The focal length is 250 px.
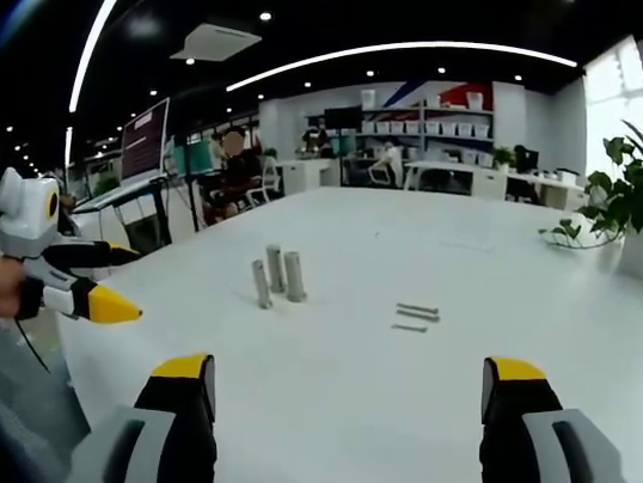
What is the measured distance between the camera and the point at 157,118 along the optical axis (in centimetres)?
60.2

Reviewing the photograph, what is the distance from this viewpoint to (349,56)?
408.6 centimetres

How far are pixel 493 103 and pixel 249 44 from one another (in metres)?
4.622

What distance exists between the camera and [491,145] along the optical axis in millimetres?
3925

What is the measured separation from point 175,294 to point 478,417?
42.5 cm

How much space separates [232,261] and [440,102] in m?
5.499

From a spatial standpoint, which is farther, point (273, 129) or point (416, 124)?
point (273, 129)

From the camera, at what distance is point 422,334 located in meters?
0.246

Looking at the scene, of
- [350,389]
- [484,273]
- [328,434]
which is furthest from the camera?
[484,273]

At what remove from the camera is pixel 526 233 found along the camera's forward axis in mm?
500

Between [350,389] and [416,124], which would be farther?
[416,124]

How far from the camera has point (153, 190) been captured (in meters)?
0.772

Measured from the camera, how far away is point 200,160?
1675 millimetres

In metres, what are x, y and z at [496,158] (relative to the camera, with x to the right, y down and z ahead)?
(2.232, -1.096, 2.585)

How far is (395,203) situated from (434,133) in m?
4.554

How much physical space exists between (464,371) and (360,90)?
586.7cm

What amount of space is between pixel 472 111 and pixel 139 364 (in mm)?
5583

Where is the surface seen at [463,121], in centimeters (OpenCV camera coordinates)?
(278.7, -243.7, 410.6)

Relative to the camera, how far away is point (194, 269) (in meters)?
0.437

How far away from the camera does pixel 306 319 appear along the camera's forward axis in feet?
0.951

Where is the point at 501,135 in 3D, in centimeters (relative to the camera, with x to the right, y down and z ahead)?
(350.3, -213.4, 377.8)

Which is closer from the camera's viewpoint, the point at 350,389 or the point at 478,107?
the point at 350,389

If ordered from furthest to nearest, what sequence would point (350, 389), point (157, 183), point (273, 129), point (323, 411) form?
point (273, 129) → point (157, 183) → point (350, 389) → point (323, 411)
